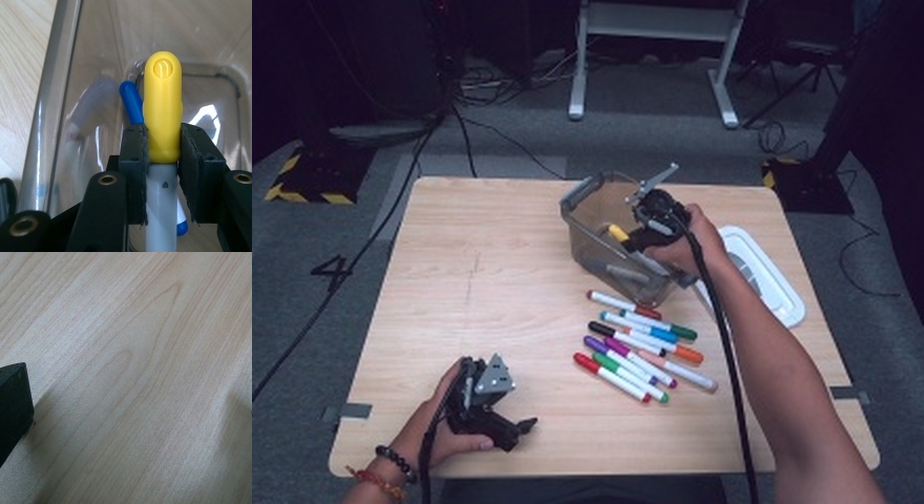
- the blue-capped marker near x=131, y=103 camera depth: 19.1 cm
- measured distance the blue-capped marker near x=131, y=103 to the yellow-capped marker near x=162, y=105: 9.4 cm
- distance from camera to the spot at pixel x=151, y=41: 23.2 cm
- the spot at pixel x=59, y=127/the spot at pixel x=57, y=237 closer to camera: The spot at pixel x=57, y=237
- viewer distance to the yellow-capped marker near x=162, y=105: 9.8 cm
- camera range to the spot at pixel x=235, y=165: 20.1 cm
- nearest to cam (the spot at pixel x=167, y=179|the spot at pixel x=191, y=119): The spot at pixel x=167, y=179
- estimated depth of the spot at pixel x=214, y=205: 7.3 cm
